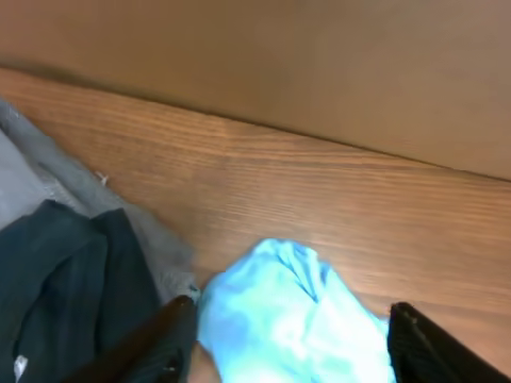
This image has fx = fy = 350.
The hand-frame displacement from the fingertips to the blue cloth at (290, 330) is 0.5 centimetres left, 20.1 centimetres down and 17.6 centimetres forward.
